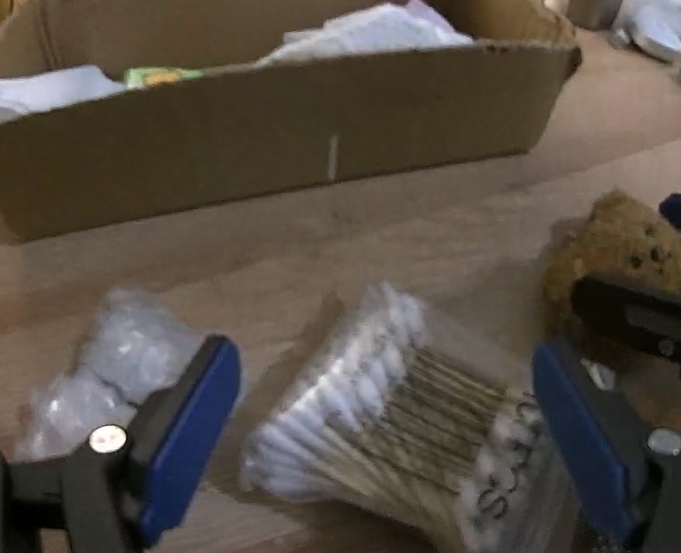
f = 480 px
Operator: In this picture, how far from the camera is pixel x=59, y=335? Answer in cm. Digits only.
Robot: 15.7
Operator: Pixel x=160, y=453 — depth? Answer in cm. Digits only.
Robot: 7.7
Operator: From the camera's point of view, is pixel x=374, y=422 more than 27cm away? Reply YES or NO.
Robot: NO
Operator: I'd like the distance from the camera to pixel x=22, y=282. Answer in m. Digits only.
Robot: 0.168
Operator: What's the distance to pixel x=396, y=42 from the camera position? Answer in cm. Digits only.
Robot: 15.4
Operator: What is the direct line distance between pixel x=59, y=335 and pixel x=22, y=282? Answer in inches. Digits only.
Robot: 1.4
